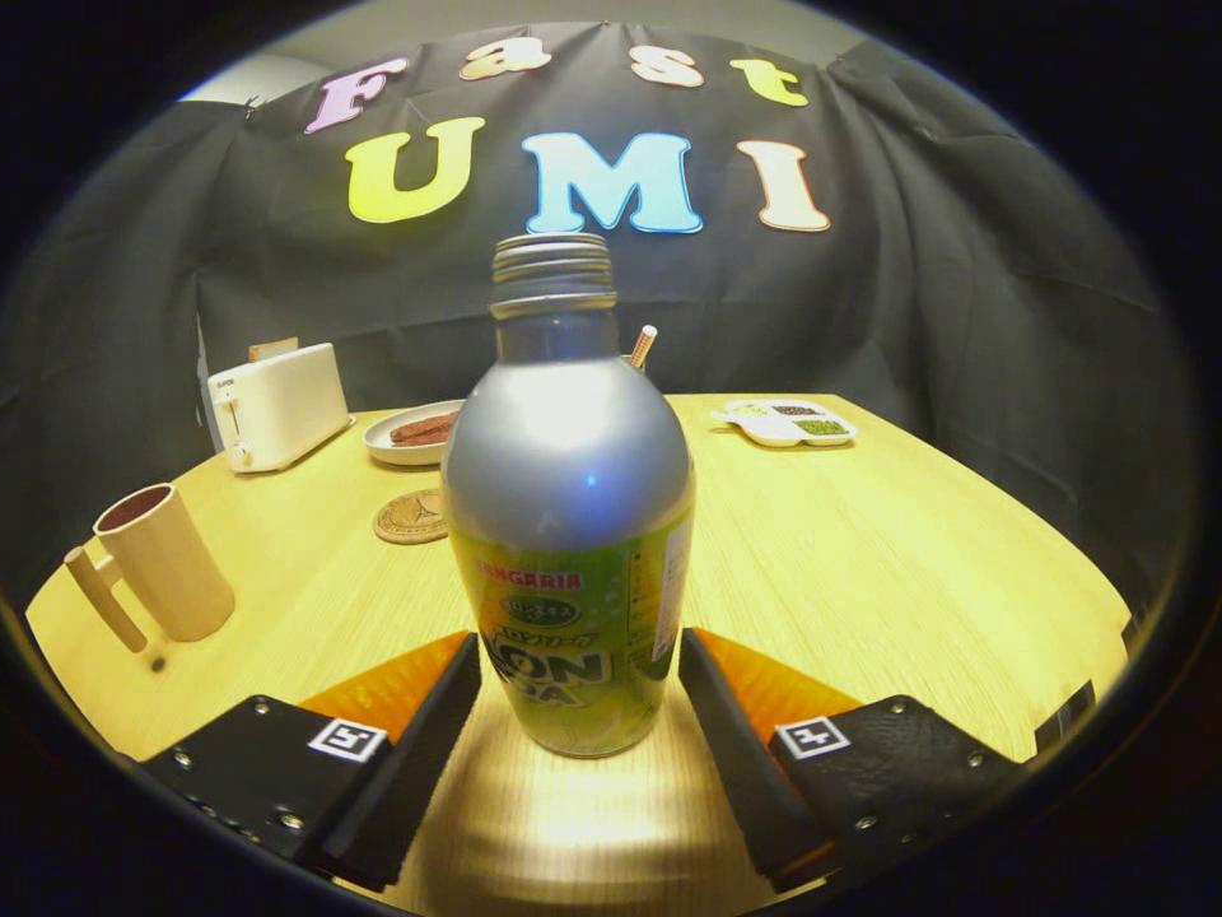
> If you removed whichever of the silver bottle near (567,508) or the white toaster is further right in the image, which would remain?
the white toaster
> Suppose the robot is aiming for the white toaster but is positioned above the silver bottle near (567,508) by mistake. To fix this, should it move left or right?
left
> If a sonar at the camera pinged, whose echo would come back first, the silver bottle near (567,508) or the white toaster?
the silver bottle
